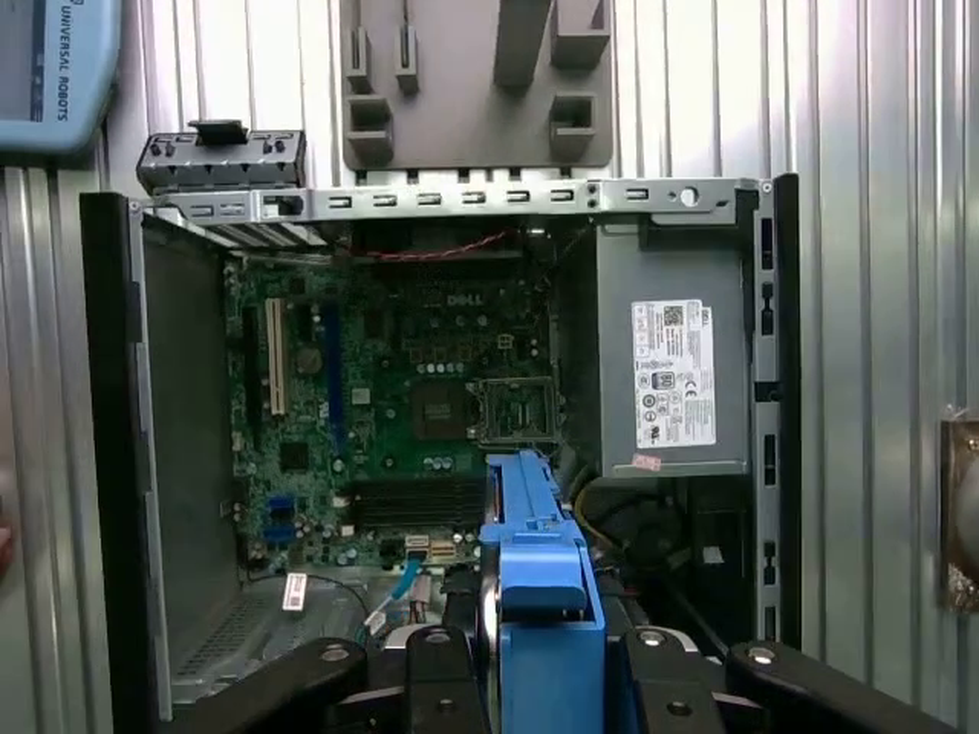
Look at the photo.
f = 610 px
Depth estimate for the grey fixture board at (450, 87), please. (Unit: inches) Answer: 18.0 inches or so.
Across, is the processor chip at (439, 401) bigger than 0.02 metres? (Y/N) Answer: Y.
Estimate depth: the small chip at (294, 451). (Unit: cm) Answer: That's 45.1 centimetres.
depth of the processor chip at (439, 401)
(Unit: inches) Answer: 17.8 inches from the camera.
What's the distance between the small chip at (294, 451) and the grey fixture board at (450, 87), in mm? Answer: It's about 299 millimetres.
